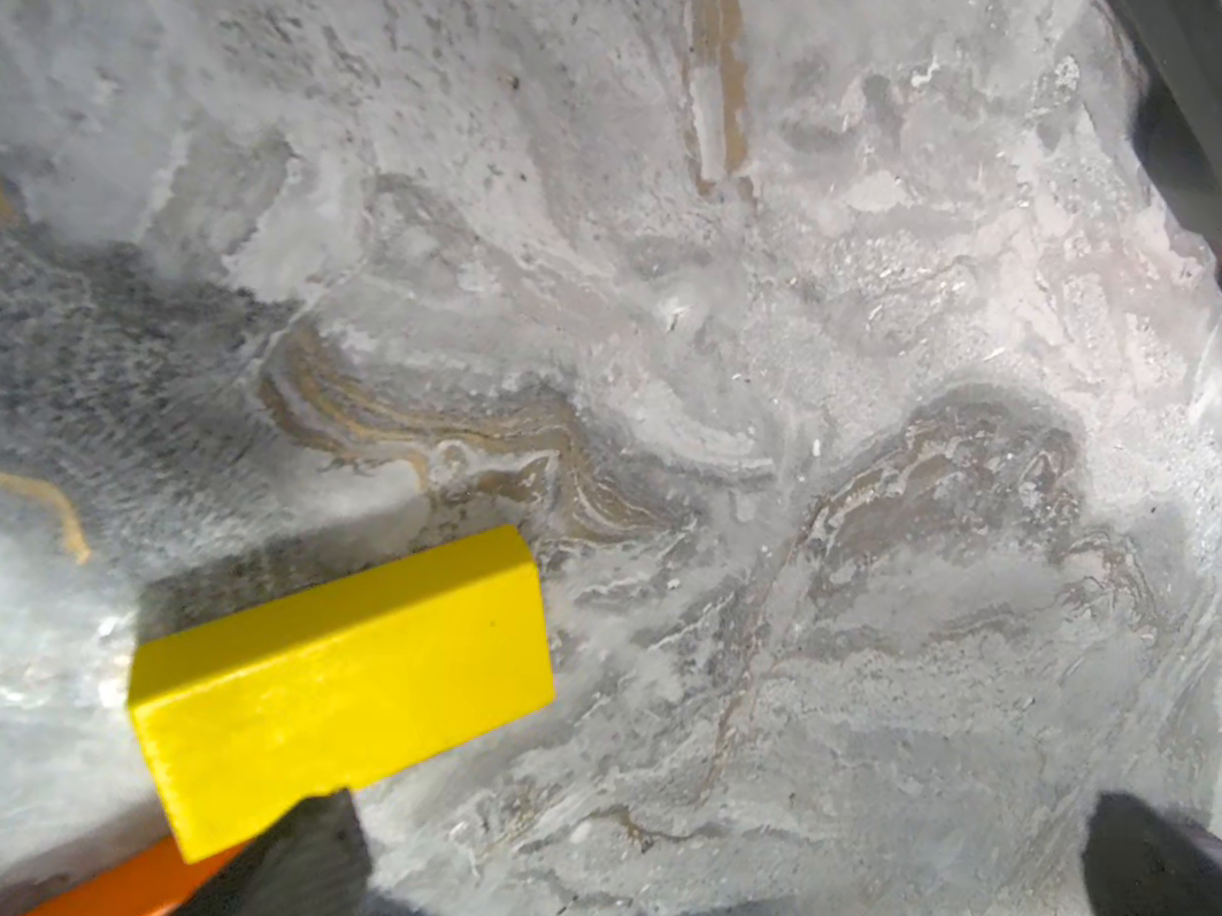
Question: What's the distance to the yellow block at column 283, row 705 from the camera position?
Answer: 0.118 metres

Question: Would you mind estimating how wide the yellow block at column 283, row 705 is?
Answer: 0.033 metres

